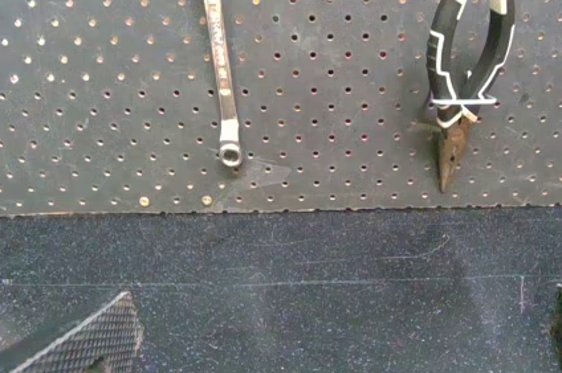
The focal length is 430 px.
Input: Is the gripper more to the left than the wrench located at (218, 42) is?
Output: No.
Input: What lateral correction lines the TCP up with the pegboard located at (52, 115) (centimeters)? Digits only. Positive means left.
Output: 23.3
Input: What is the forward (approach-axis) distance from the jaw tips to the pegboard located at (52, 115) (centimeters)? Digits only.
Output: 22.3
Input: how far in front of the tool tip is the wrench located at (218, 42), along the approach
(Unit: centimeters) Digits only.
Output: 22.9
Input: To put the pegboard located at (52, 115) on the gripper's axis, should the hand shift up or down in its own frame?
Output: down
